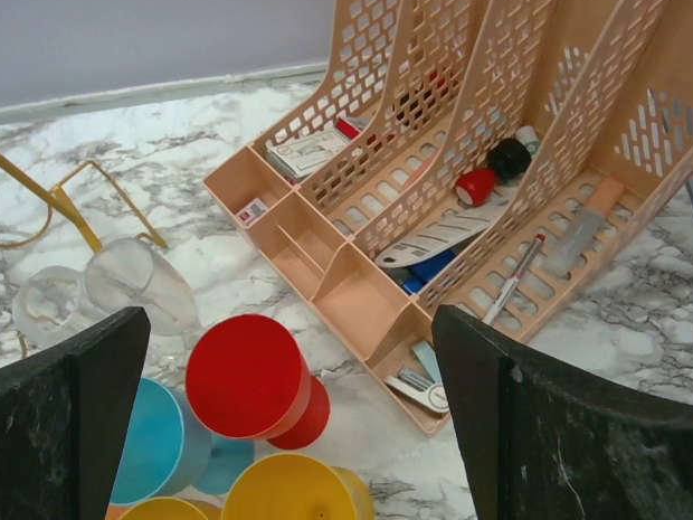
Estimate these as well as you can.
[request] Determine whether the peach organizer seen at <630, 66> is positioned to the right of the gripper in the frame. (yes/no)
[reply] yes
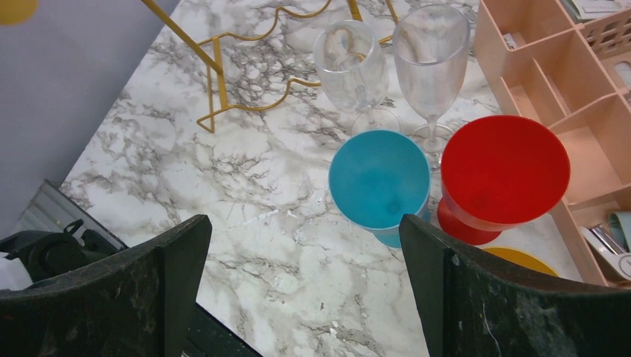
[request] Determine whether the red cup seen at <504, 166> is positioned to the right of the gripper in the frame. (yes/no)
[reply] yes
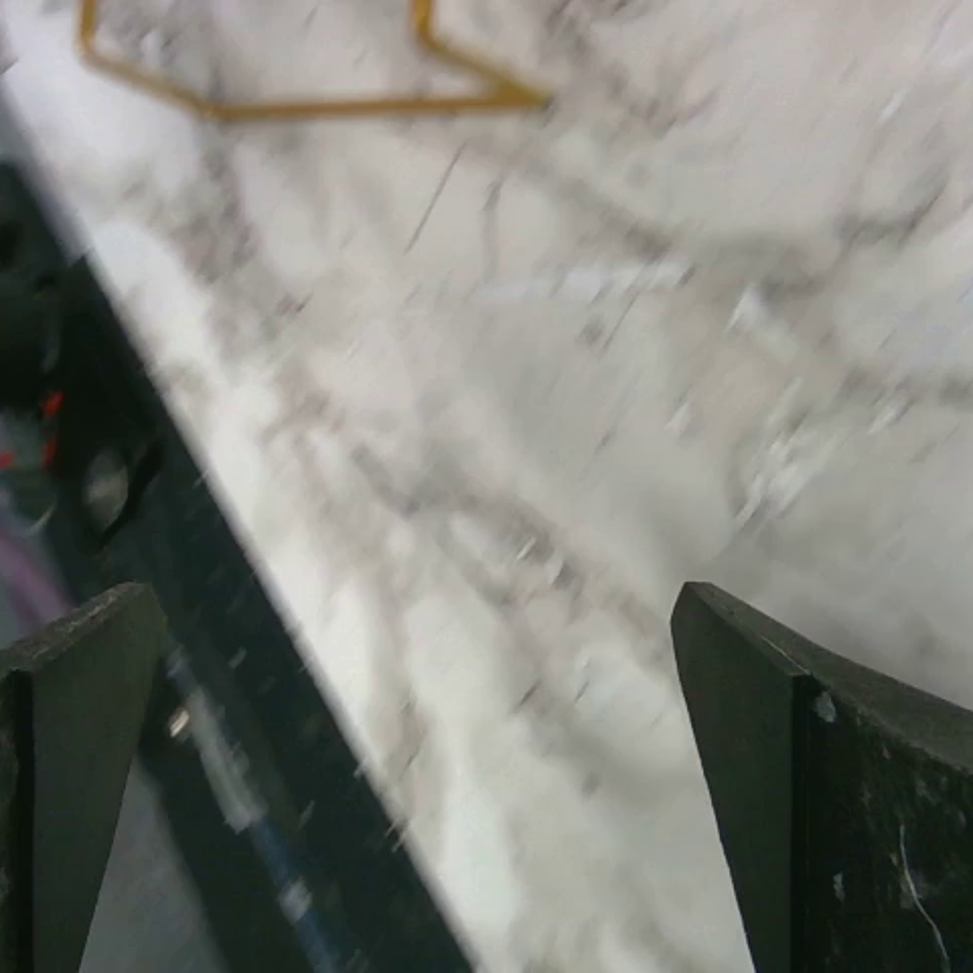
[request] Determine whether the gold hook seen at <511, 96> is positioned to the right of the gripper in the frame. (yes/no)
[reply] yes
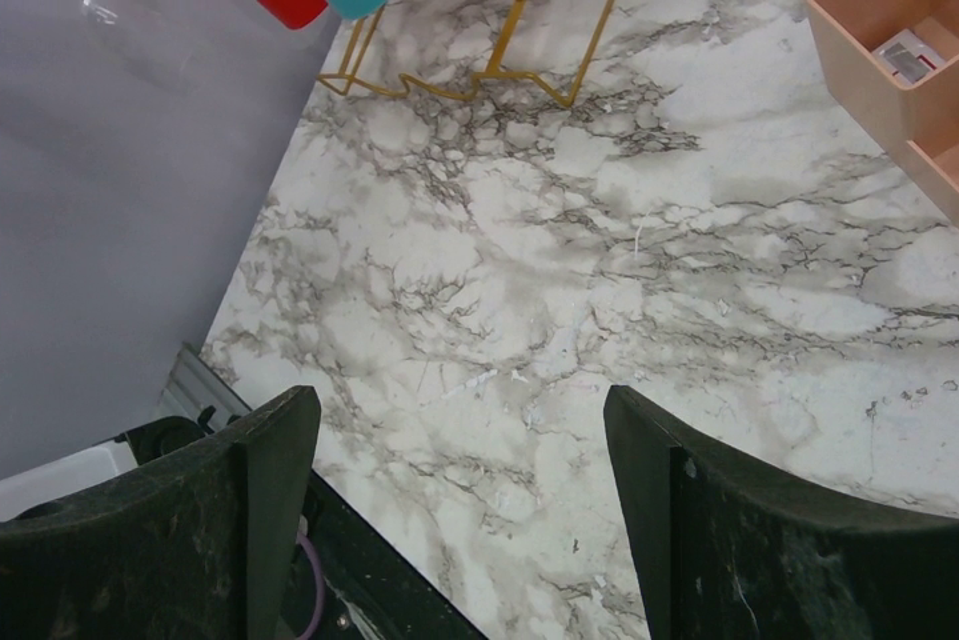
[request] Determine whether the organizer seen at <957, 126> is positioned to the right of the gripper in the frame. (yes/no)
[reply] yes
